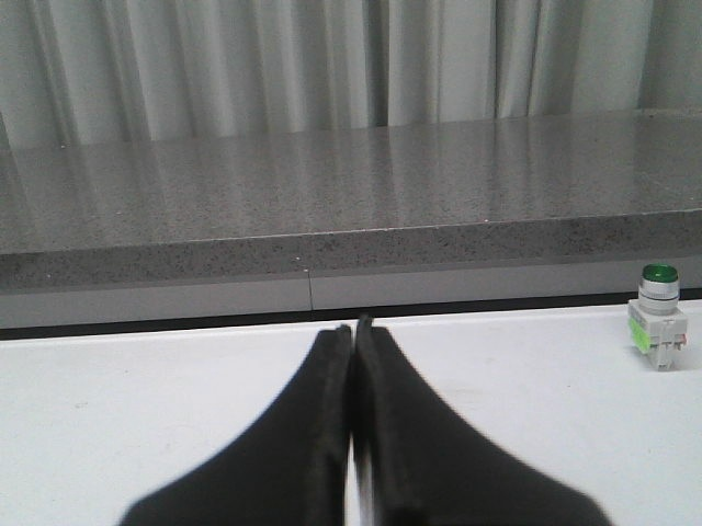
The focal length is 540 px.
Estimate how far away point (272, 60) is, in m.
1.10
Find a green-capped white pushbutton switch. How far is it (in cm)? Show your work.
Position in the image: (656, 320)
Edge pixels: (646, 265), (667, 368)
Size in pixels = √((667 − 646)² + (368 − 265)²) = 105 px
Physical size ≈ 8.4 cm
Distance = focal length × physical size ÷ size in pixels = 540 × 8.4 ÷ 105 = 43.2 cm
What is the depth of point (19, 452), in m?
0.39
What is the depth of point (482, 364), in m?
0.46
